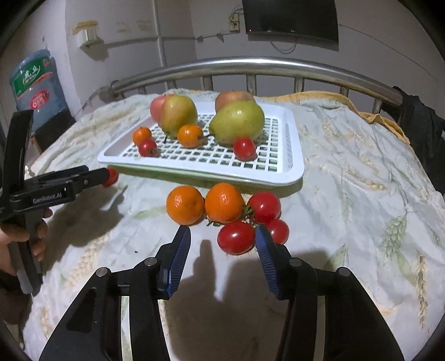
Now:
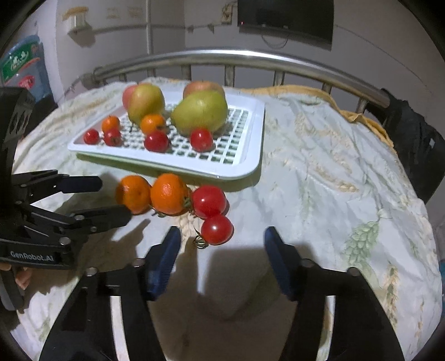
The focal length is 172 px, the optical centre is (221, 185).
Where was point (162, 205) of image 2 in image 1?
[220, 214]
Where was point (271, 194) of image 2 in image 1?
[315, 197]
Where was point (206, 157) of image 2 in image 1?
[251, 165]
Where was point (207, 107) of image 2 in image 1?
[247, 116]
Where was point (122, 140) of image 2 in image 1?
[158, 151]
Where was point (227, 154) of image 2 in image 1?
[269, 162]
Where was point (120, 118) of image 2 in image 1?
[151, 129]
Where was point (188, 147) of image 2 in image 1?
[230, 156]
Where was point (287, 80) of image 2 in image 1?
[307, 86]
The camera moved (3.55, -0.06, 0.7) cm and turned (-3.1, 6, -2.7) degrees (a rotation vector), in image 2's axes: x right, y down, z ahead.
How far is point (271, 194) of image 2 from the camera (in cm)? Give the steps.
In image 1: (315, 197)
Lens distortion: too large to triangulate
Depth by eye ≈ 18.2 cm
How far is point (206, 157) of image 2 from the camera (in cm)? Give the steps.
In image 1: (251, 165)
Lens distortion: small
Corrected for the turn = (251, 165) rotated by (3.1, -6, 2.7) degrees = (234, 157)
Disparity in x = 234 − 206 = 28 px
Pixels from centre = 234 − 221 = 13 px
Depth = (focal length × move right − pixels from centre × move ahead) ÷ disparity = (172 × 3.55 − 13 × 0.7) ÷ 28 = (610.6 − 9.1) ÷ 28 = 601.5 ÷ 28 = 21.5 cm
